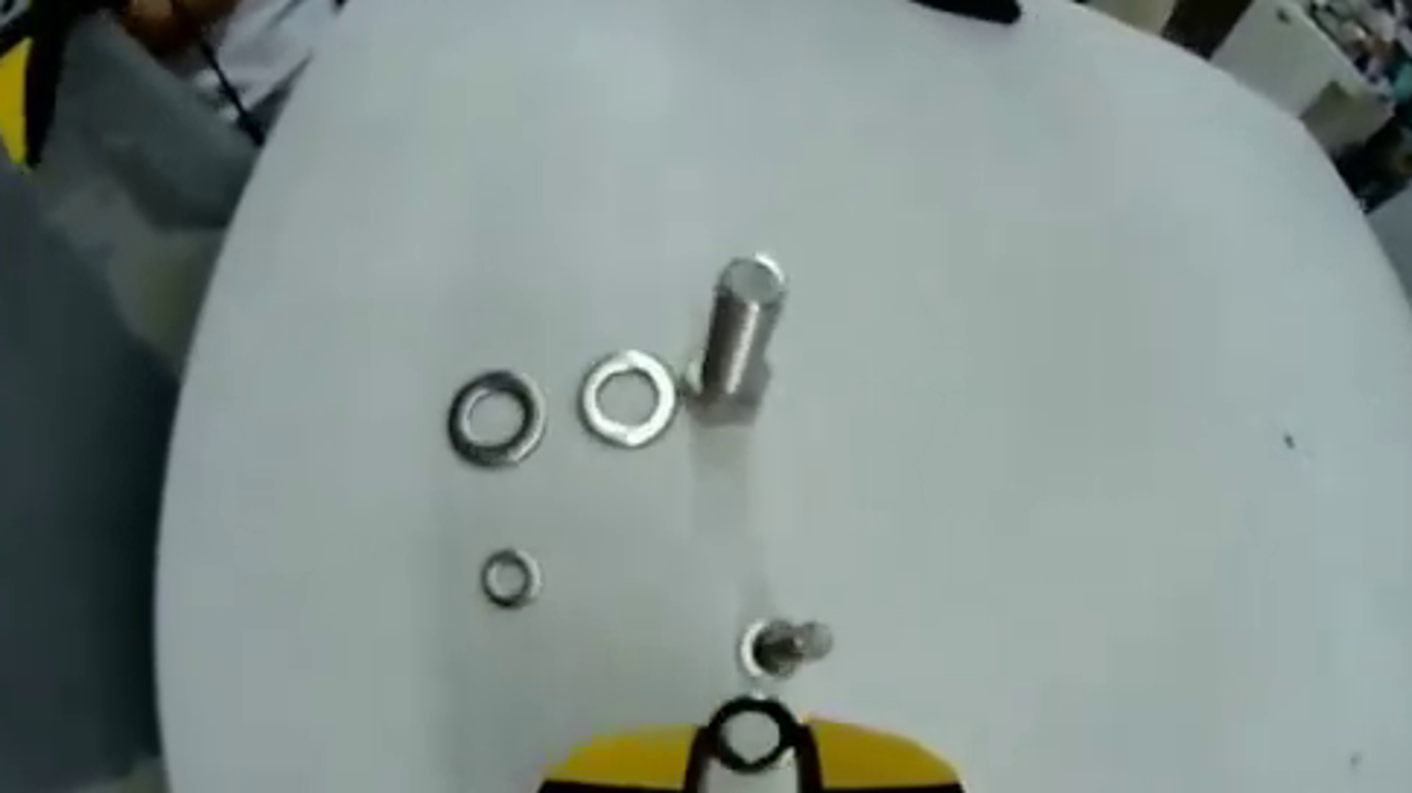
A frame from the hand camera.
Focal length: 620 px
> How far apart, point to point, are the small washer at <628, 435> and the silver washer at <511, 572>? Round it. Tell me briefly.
About 6 cm, straight-line.
